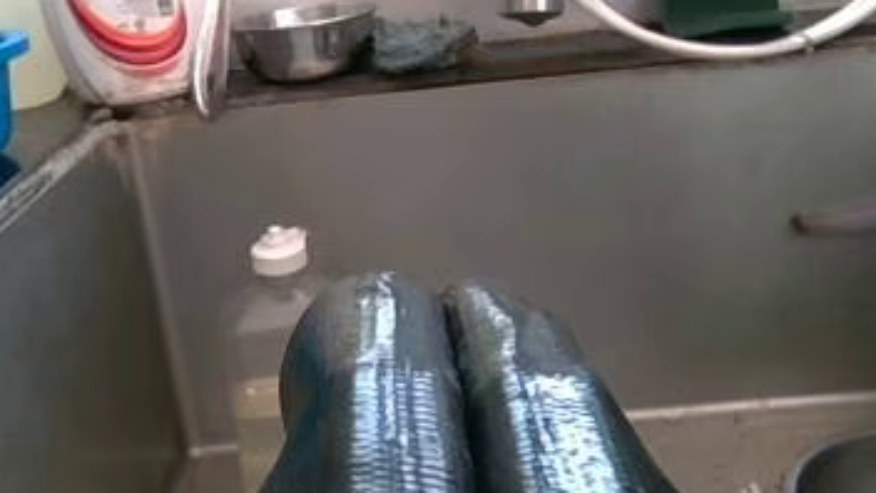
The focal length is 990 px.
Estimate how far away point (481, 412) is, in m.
0.072
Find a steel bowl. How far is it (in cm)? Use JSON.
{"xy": [292, 43], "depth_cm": 54.8}
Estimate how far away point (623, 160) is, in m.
0.561
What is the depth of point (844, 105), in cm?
54.1
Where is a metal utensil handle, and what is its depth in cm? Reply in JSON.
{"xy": [210, 63], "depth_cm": 55.5}
